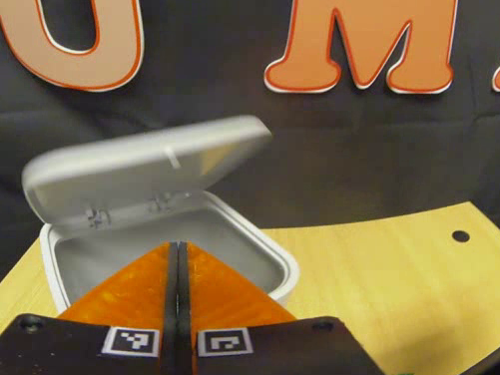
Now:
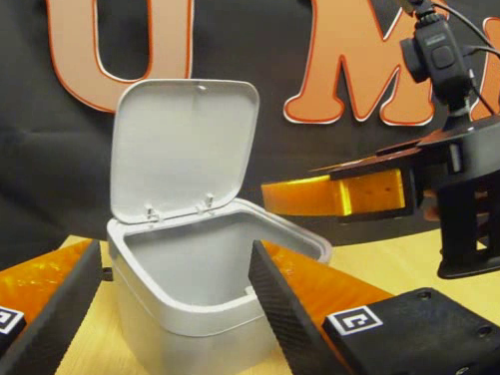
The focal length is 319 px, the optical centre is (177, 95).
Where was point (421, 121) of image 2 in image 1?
[437, 87]
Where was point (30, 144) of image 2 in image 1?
out of view
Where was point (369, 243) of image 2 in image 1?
[374, 223]
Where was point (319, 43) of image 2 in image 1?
out of view
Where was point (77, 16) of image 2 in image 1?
out of view
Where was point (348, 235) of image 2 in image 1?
[351, 215]
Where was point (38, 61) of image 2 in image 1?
out of view
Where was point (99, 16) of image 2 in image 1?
out of view
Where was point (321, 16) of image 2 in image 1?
out of view
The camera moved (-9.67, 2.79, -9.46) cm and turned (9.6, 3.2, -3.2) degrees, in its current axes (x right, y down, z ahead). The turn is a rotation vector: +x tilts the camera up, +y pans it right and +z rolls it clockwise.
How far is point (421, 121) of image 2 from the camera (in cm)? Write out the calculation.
Match in image 1: (437, 87)
Lens distortion: too large to triangulate
Depth by eye ≈ 57.8 cm
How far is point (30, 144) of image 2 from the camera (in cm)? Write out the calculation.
Match in image 1: out of view, so can't triangulate
Depth by eye ≈ 65.7 cm
